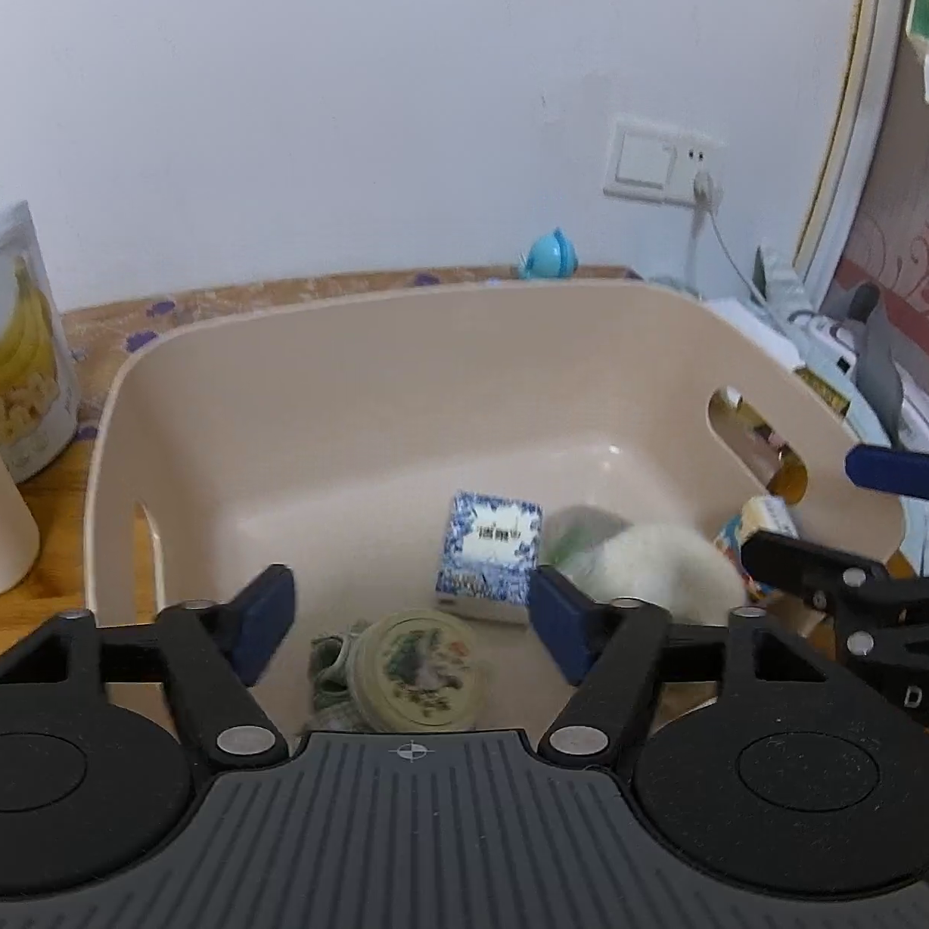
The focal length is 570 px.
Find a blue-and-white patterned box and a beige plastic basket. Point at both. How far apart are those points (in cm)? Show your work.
Blue-and-white patterned box: at (488, 551), depth ≈ 26.3 cm
Beige plastic basket: at (343, 309), depth ≈ 24.5 cm
Gap across the image ≈ 13.0 cm
Depth gap = 26.3 - 24.5 = 1.8 cm
Total distance = √(gap across the image² + depth gap²) = √(13.0² + 1.8²) = 13.1 cm
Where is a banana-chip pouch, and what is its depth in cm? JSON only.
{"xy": [15, 324], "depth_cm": 27.3}
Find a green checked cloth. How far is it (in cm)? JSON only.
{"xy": [333, 672], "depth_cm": 19.3}
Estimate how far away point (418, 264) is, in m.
0.548
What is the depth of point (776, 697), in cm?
6.0
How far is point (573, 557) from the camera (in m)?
0.255
